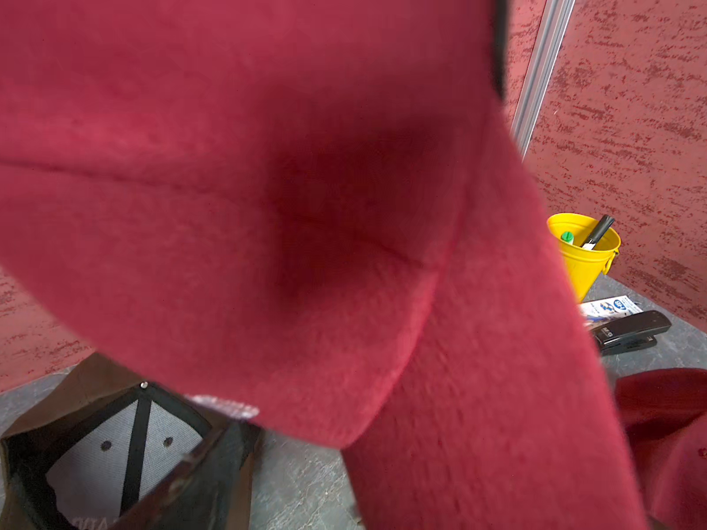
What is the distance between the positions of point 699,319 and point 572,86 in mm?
435

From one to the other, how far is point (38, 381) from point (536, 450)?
0.59 metres

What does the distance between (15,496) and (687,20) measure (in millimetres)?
852

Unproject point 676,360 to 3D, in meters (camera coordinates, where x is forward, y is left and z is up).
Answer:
(0.401, -0.454, -0.125)

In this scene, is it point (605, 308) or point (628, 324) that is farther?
point (605, 308)

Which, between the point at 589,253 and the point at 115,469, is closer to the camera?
the point at 115,469

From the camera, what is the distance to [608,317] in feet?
1.43

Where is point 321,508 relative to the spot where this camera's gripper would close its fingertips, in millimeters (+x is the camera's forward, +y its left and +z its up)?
(203, 35, -177)

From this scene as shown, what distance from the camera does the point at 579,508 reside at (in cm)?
5.4

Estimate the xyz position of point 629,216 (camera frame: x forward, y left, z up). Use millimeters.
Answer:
(518, -500, 82)

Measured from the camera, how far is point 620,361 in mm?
402

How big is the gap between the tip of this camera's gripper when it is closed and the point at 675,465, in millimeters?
330

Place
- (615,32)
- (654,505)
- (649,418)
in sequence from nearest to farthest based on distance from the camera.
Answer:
(654,505)
(649,418)
(615,32)

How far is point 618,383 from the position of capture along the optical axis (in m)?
0.34

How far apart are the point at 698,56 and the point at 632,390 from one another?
44.1 cm

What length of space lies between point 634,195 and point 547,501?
658 mm

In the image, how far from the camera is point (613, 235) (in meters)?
0.42

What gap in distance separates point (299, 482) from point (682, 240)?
660mm

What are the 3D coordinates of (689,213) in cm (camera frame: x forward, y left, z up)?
(44.8, -52.9, 7.6)

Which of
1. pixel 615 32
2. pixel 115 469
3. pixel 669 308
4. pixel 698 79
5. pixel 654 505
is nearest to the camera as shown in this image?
pixel 654 505

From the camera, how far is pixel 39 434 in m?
0.24

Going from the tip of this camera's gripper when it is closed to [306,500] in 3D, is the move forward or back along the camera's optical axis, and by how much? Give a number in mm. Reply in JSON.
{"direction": "forward", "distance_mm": 209}

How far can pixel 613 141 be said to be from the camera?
19.89 inches

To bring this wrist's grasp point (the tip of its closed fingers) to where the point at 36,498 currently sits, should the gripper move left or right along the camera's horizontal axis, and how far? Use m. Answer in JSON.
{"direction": "left", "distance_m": 0.232}

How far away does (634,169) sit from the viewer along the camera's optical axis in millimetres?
492

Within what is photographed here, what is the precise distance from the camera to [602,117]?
20.04 inches
